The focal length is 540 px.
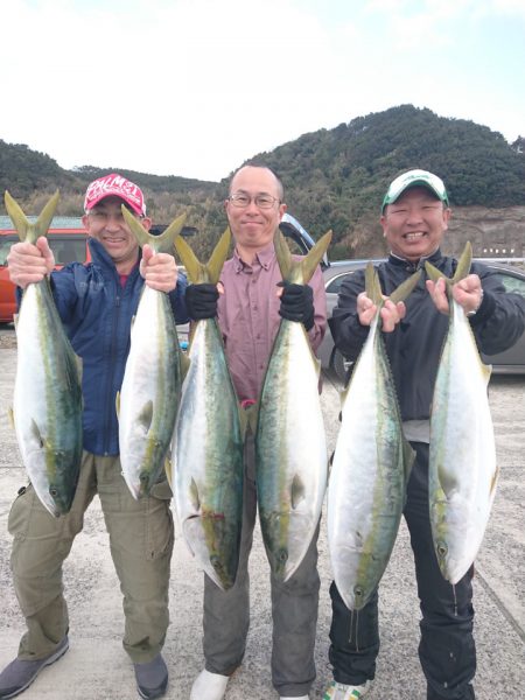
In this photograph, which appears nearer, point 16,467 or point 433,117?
point 16,467

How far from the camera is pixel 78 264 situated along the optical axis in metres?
2.42

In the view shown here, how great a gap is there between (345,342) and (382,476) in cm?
56

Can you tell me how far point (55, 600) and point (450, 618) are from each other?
168cm

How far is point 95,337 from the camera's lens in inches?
90.7

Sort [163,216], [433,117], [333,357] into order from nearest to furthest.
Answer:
1. [333,357]
2. [163,216]
3. [433,117]

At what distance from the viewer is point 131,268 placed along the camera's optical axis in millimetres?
2381

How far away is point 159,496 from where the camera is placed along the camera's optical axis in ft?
7.61

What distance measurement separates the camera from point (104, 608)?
2.89m

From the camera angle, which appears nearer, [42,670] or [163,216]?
[42,670]

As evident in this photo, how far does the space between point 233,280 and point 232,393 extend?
53cm

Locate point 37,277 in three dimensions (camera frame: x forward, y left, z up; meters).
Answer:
(2.00, 0.83, 0.27)

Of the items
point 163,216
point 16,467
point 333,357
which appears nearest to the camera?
point 16,467

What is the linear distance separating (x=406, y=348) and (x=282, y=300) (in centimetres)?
60

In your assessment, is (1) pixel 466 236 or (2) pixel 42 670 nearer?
(2) pixel 42 670

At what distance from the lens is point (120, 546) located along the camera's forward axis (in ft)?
7.55

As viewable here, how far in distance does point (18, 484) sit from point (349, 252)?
30.5 meters

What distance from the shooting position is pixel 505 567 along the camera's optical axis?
10.6 feet

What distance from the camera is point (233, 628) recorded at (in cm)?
234

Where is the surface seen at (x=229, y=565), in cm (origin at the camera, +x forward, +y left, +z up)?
(203, 12, -81)

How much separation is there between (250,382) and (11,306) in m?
10.1

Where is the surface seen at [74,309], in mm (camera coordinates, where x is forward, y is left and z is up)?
(2332, 812, 173)

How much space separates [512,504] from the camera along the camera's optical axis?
4.09 meters
